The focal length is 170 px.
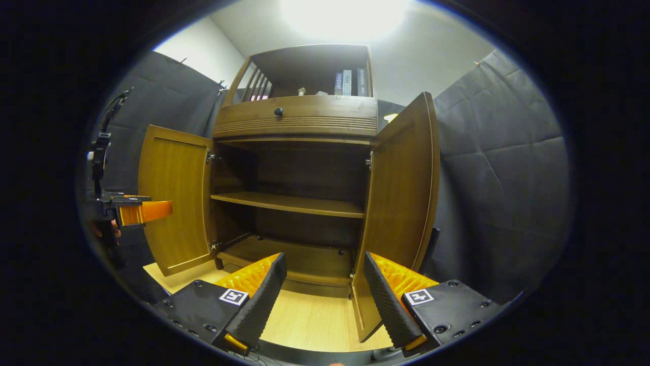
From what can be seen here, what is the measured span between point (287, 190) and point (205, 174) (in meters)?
0.422

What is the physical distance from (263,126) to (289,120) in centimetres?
8.7

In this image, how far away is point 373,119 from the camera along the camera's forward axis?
399 mm

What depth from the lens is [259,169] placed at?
2.715 ft

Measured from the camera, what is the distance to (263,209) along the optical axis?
84.9cm

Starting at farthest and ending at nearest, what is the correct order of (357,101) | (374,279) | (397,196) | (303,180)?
1. (303,180)
2. (357,101)
3. (397,196)
4. (374,279)

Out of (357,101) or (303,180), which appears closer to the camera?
(357,101)

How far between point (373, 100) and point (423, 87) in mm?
1132

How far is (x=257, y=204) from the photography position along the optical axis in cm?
47.3

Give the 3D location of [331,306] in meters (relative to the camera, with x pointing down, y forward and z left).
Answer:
(0.470, 0.422, -0.020)

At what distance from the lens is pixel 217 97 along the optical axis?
1004mm

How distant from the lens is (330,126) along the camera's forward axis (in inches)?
16.60

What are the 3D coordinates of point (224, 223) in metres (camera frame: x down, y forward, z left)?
(0.184, 0.600, 0.448)

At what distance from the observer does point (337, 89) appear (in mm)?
565

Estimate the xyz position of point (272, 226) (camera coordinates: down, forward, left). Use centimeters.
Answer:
(25.3, 85.1, 29.9)

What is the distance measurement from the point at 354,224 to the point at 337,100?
2.063 feet

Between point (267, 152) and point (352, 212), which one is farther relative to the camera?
point (267, 152)

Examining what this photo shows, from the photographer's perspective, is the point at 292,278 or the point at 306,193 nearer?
the point at 292,278

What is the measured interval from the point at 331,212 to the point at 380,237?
0.183m

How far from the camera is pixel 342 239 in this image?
79.8 centimetres

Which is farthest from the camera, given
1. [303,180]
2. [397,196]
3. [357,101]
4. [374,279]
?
[303,180]

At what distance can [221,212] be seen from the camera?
0.582 meters

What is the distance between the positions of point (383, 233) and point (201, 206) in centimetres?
59.6
